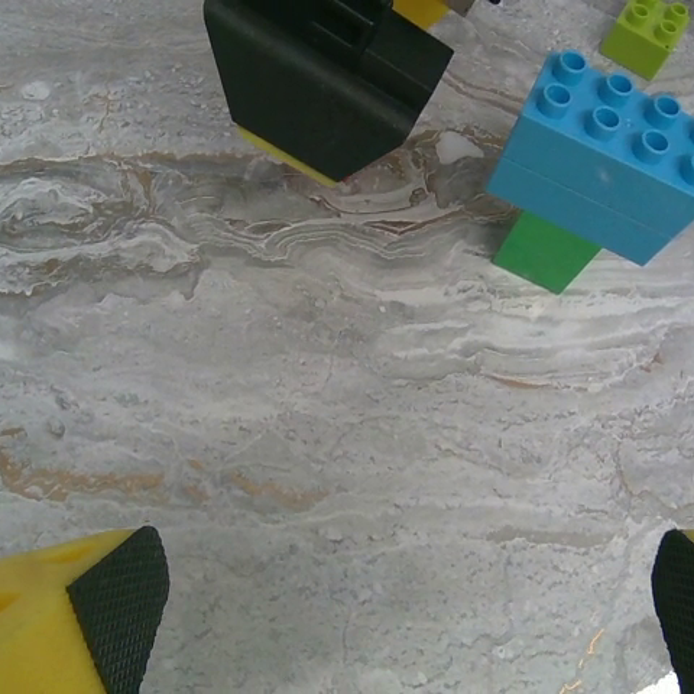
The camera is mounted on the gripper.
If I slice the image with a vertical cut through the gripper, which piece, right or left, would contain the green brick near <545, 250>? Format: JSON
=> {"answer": "right"}
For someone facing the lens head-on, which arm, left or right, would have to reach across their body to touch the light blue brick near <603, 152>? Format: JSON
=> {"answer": "right"}
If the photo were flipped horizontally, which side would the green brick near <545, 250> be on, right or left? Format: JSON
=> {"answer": "left"}
